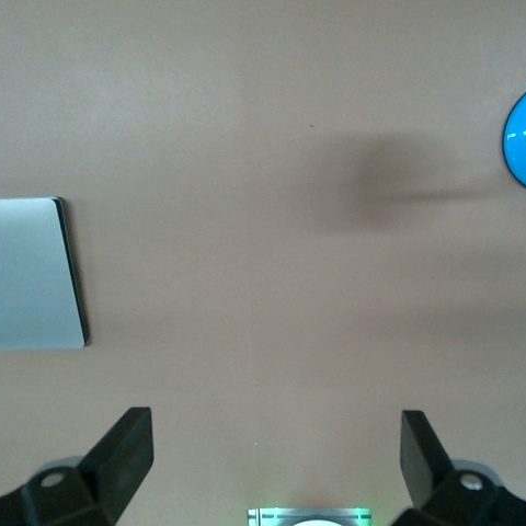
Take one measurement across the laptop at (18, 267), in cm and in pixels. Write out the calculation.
Physical size: about 21.2 cm
Edge pixels: (17, 199), (21, 349)
Apparent size = sqrt((21 - 17)^2 + (349 - 199)^2) = 150 px
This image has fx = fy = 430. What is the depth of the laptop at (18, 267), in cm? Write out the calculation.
Distance = focal length * physical size / apparent size = 430 * 21.2 / 150 = 60.8 cm
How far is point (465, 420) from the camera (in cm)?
62.6
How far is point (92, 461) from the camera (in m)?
0.114
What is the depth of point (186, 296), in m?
0.581
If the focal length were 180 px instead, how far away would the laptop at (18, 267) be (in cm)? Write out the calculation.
Distance = focal length * physical size / apparent size = 180 * 21.2 / 150 = 25.4 cm
